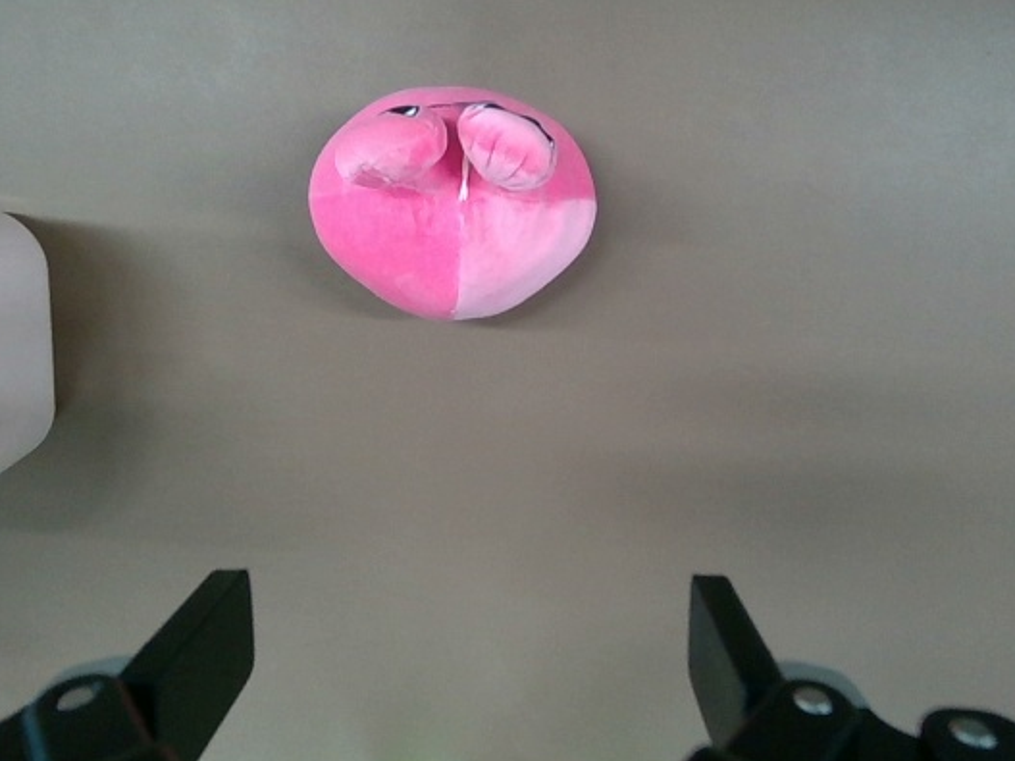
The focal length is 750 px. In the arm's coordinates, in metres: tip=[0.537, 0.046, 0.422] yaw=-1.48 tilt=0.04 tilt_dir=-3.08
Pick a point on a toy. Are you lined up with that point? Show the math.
Toy: pixel (457, 214)
Going straight down, the gripper lands at: (510, 312)
Offset right in the image ≈ -0.026 m
Offset up in the image ≈ 0.079 m
Image right, in the arm's axes = (cos(yaw), sin(yaw)) = (cos(-1.48), sin(-1.48)) = (0.091, -0.996)
Image up, in the arm's axes = (-sin(yaw), cos(yaw)) = (0.996, 0.091)
Move = offset right * image right + offset up * image up = -0.026 * (0.091, -0.996) + 0.079 * (0.996, 0.091) = (0.076, 0.033) m
Target = tip + move = (0.537, 0.046) + (0.076, 0.033) = (0.613, 0.079) m
Length of the move = sqrt(0.076^2 + 0.033^2) = 0.083 m
Lined up (within 0.02 m)? 0.083 >= 0.02, so no
